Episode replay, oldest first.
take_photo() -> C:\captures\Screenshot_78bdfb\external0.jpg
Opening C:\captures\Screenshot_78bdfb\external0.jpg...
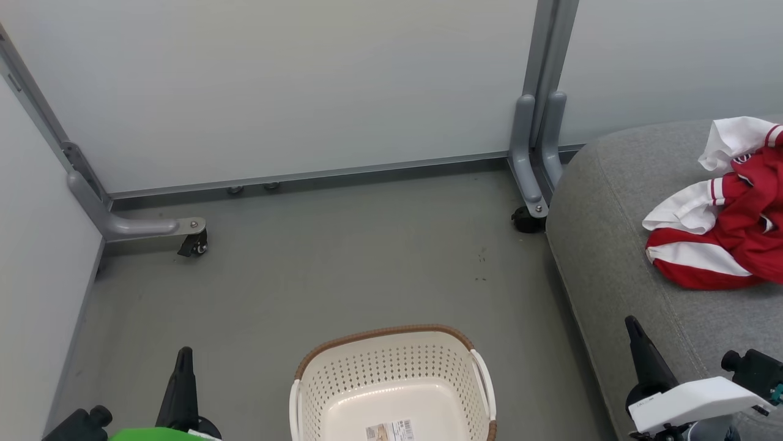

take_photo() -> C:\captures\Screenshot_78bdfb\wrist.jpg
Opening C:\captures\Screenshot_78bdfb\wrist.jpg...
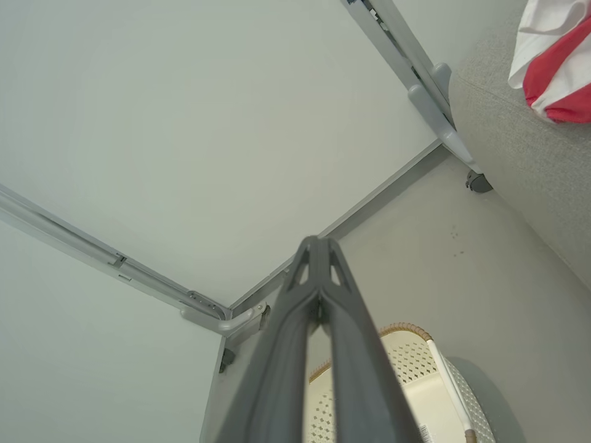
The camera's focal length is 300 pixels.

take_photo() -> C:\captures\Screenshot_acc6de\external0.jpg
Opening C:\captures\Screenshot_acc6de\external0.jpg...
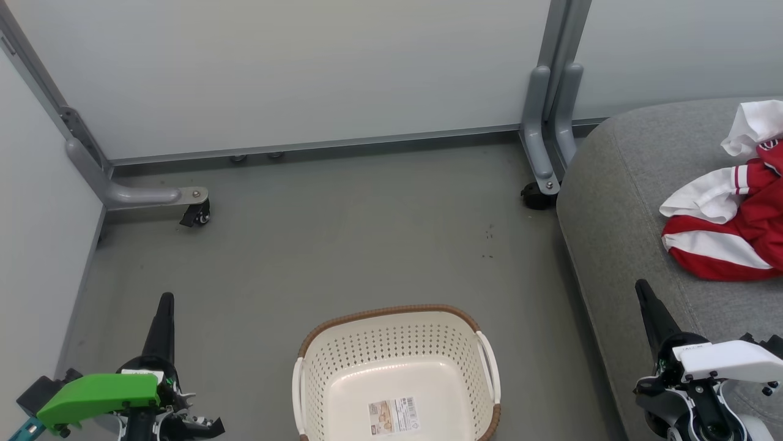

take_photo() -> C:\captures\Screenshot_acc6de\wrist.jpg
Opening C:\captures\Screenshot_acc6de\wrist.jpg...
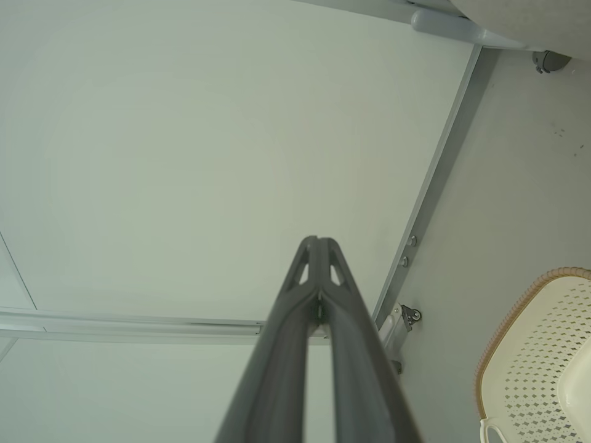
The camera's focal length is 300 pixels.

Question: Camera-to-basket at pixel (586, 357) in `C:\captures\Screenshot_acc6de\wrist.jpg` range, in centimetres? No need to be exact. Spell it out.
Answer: Forty-one centimetres.

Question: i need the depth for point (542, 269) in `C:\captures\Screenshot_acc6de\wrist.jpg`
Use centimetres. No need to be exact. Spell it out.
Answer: Fifty-two centimetres.

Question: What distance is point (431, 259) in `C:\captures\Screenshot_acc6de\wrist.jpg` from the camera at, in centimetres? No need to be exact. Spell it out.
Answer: Eighty-eight centimetres.

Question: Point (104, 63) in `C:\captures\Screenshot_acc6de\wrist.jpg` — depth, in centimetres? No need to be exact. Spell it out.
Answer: Sixty-four centimetres.

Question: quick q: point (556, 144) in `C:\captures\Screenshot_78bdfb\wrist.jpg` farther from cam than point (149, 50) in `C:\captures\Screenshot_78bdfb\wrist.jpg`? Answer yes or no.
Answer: No.

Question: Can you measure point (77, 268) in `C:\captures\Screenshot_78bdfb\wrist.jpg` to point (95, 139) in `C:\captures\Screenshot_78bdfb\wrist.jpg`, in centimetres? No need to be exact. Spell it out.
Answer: Thirty-five centimetres.

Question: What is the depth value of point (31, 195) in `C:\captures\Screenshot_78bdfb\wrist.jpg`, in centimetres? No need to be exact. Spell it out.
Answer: Eighty-seven centimetres.

